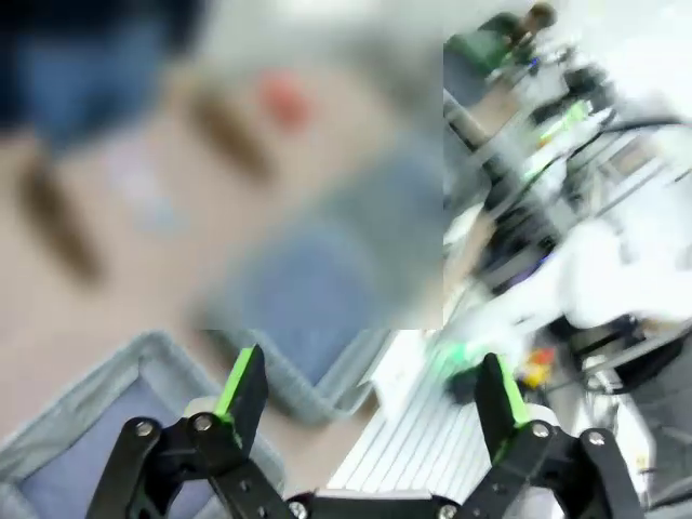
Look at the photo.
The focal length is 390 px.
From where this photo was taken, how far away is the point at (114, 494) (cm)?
6.4 centimeters

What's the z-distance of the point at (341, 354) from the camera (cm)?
57.5 centimeters

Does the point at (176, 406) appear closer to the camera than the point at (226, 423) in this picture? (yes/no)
No

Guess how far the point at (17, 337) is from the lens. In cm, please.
33.8 centimeters

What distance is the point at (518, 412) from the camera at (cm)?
9.9 centimeters

